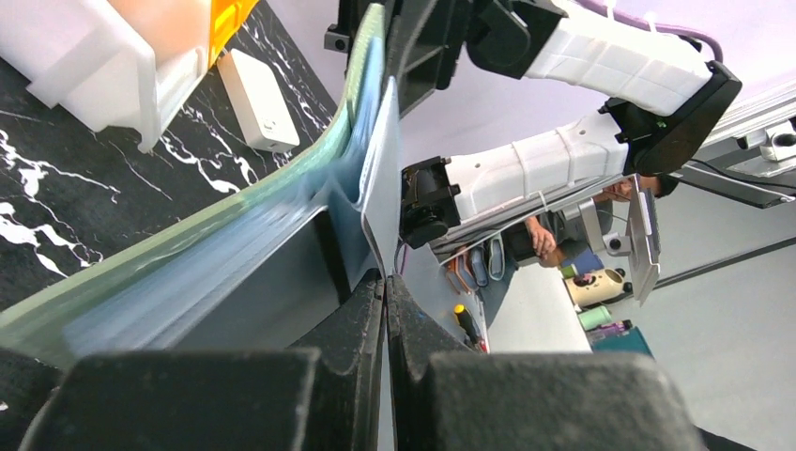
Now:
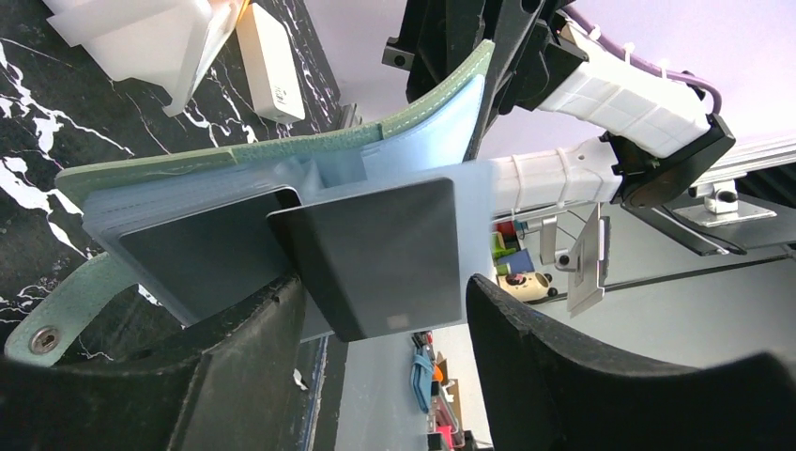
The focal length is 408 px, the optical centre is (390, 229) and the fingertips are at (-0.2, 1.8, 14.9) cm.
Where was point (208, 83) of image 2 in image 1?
[194, 124]
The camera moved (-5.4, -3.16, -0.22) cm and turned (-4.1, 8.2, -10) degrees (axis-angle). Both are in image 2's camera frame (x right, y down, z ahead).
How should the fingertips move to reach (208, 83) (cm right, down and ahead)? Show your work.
Same point in image 1: (194, 124)
Lens distortion: small
Without the rotation = (194, 124) rotated by (4.1, -8.2, 10) degrees = (137, 40)
Shift in x = 137 - 208 = -71 px
Pixels from centre = 137 - 390 = -253 px
Depth = (focal length * move right - pixels from centre * move ahead) / shift = (408 * (-5.4) - (-253) * (-0.22)) / (-71) = (-2203.2 - 55.66) / (-71) = -2258.86 / (-71) = 31.8 cm
Right of the camera ≈ -14.3 cm
Down from the camera ≈ -11.5 cm
Offset = (right, down, depth) - fingertips = (-14.3, -11.5, 31.8) - (-0.2, 1.8, 14.9) = (-14.1, -13.3, 16.9) cm
Between the fingers? no
